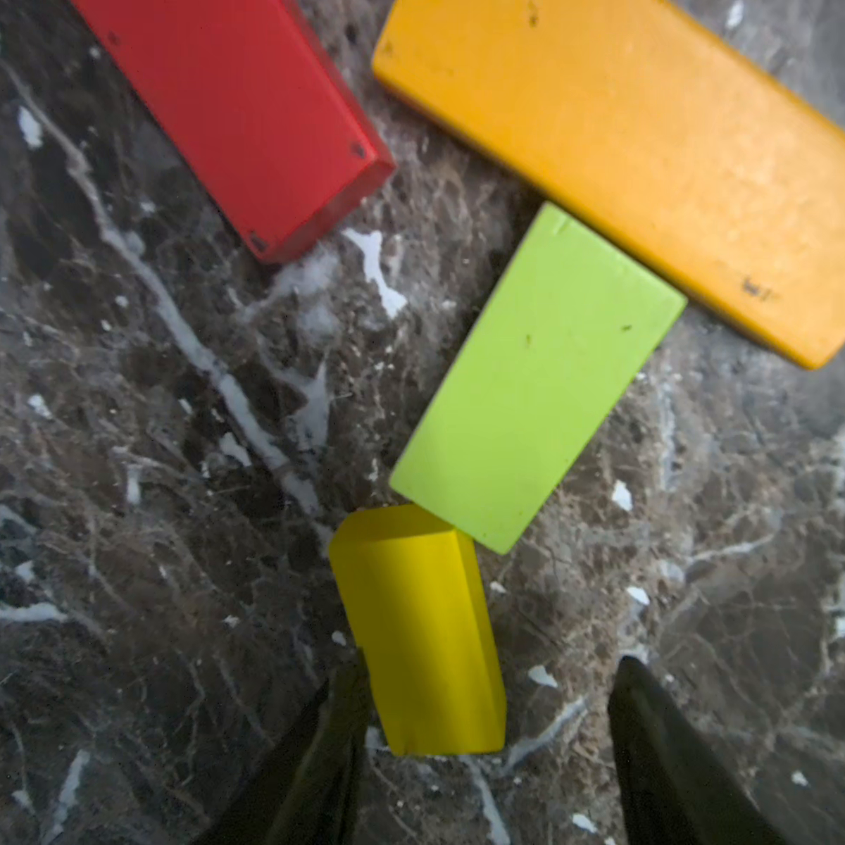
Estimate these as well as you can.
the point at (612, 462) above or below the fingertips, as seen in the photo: above
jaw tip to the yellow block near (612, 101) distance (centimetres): 10.0
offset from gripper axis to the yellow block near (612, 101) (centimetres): right 2.1 / up 9.5
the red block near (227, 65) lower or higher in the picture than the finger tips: higher
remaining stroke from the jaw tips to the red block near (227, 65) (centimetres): 3.2
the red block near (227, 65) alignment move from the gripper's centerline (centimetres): left 4.2 / up 10.0
